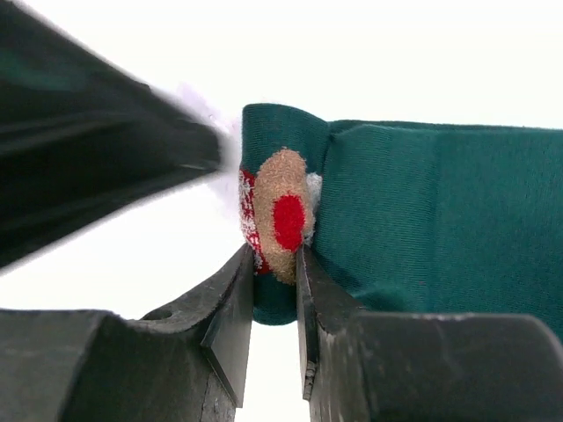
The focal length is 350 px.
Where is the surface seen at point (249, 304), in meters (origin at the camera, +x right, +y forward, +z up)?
(-0.015, 0.135, -0.037)

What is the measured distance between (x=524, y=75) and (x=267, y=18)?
0.112 meters

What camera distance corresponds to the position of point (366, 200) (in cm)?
13.3

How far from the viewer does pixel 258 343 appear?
17.5cm

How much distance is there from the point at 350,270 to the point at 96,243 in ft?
0.562

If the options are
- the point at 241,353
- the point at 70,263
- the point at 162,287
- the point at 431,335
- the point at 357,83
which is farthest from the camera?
the point at 70,263

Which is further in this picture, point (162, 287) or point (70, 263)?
point (70, 263)

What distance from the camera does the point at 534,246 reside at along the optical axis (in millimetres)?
121

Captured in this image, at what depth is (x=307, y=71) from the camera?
0.157m

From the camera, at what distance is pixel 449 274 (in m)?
0.128

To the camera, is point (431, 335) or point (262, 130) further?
point (262, 130)

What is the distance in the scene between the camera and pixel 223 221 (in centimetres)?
18.0

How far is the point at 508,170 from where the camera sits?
12.2 cm

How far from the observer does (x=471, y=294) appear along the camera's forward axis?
0.414ft

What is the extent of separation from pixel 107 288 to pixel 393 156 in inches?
7.53

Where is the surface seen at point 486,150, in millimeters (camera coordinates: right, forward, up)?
(71, 123, 21)

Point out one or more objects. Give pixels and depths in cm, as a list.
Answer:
- dark teal sock [422,212]: 12.8 cm

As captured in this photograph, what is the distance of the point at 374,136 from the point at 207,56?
102mm
